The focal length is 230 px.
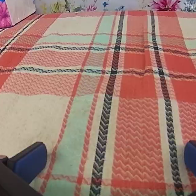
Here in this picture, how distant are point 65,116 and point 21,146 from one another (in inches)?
1.68

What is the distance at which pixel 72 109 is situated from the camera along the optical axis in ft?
0.612

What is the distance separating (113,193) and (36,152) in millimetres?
50

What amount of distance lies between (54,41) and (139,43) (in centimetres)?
11.0

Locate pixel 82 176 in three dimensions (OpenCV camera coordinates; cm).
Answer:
(-1.0, 4.9, 13.6)

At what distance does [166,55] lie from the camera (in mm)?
249

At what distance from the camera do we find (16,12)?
1.207ft

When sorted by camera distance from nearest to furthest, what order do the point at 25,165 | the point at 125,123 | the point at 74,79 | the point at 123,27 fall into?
the point at 25,165, the point at 125,123, the point at 74,79, the point at 123,27

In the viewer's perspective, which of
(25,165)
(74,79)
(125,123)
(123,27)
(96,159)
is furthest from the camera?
(123,27)

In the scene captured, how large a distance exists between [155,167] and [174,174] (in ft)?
0.044

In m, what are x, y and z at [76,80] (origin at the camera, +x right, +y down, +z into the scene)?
(-0.021, -0.017, 0.220)

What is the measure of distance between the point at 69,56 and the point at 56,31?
0.256 feet

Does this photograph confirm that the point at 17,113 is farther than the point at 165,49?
No

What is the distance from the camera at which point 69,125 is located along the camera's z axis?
0.172 m

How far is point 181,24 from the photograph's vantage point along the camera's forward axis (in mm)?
319

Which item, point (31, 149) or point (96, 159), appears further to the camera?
point (96, 159)

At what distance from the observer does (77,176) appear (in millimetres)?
137

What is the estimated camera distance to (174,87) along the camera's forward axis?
0.203m

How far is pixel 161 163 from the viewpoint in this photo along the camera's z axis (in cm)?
14.0

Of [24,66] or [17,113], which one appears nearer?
[17,113]

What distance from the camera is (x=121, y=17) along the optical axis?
1.154 ft

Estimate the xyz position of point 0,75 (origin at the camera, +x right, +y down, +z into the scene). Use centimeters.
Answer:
(-10.9, -2.4, 23.8)

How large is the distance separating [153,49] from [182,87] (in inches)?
2.80
